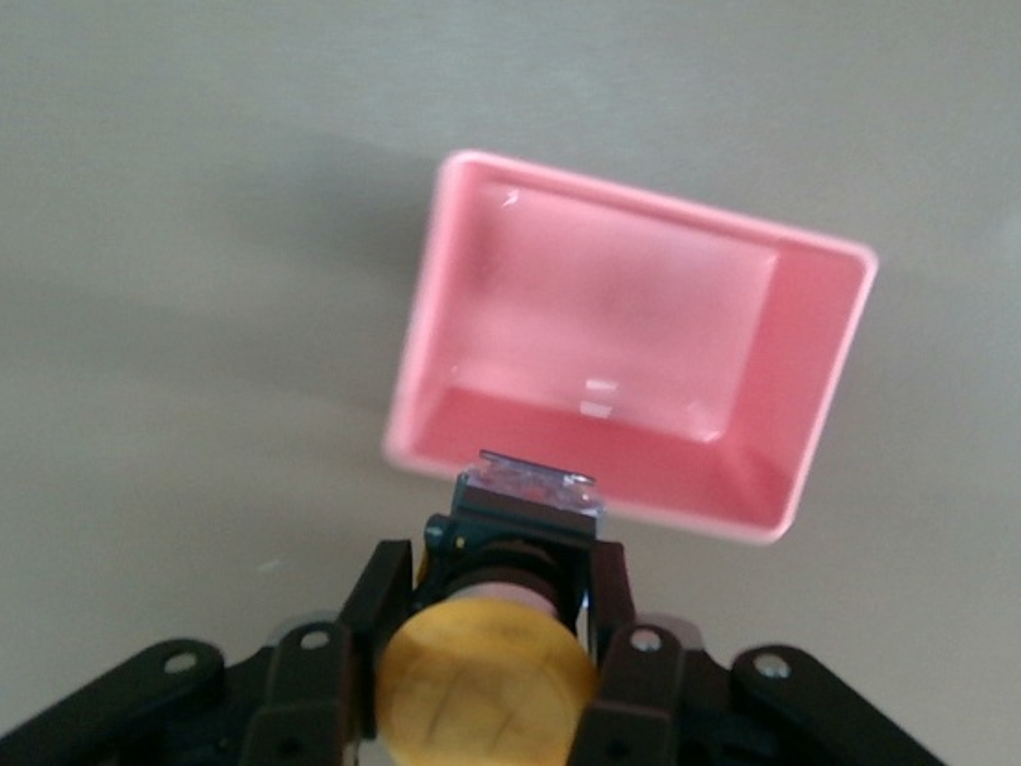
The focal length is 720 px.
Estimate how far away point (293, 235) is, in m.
0.296
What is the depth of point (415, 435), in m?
0.255
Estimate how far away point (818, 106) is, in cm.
28.9
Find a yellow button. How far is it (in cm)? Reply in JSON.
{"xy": [485, 681], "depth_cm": 11.4}
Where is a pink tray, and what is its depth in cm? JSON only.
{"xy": [642, 341], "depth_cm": 30.8}
